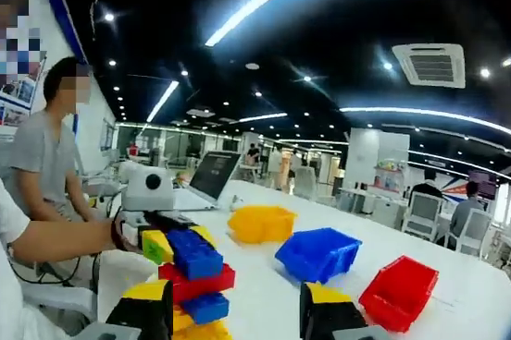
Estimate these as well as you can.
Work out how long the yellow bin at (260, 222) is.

Approx. 18.9 centimeters

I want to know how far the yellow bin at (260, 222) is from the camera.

Approx. 50.4 centimeters

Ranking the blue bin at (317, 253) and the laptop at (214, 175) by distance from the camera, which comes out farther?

The laptop

